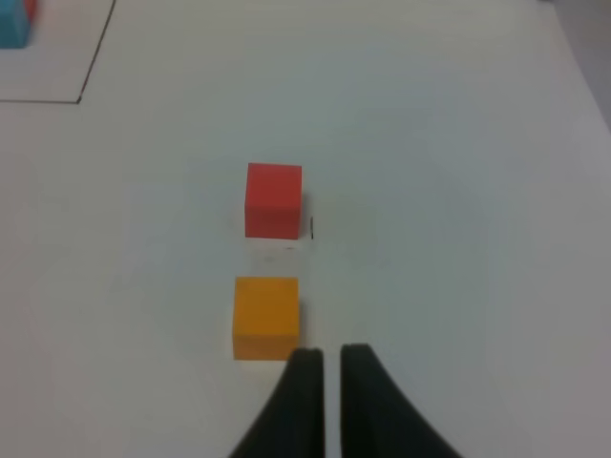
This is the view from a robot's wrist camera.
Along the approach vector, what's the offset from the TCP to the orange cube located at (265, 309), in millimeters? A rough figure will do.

213

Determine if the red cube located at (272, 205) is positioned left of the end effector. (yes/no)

Yes.

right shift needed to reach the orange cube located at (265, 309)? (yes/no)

No.

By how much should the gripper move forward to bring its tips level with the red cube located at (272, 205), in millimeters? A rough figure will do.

285

